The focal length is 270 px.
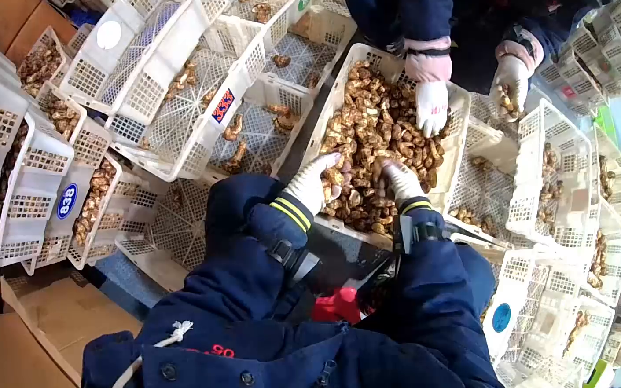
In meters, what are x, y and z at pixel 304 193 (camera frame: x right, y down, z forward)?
(-0.010, -0.001, 0.438)

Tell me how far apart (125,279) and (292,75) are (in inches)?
41.66

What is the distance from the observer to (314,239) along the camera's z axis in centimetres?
90.4

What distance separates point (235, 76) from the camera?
0.619m

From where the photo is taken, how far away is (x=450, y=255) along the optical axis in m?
0.389

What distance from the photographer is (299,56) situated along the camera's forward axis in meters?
0.987

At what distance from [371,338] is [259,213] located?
241mm

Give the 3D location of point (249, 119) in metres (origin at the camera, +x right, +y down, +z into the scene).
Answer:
(-0.223, -0.271, 0.942)

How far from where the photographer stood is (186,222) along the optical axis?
89.7 cm

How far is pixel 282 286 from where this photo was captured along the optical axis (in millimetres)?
408

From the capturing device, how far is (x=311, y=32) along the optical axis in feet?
3.133

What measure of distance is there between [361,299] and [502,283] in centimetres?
48.0

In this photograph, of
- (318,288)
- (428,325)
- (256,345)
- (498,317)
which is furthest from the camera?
(318,288)

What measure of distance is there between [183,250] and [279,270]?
0.645m

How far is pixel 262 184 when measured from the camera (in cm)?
49.7

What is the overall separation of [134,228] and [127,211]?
0.435 feet

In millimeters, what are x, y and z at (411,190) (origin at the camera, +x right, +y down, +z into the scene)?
(197, -8, 501)

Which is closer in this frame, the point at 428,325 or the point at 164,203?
the point at 428,325

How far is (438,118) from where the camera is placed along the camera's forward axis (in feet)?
1.967

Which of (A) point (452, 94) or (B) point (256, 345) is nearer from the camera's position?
(B) point (256, 345)

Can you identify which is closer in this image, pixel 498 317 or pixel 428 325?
pixel 428 325

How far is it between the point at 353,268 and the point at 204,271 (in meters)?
0.630

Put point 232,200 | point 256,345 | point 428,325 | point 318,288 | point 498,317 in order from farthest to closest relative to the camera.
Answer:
1. point 318,288
2. point 498,317
3. point 232,200
4. point 428,325
5. point 256,345
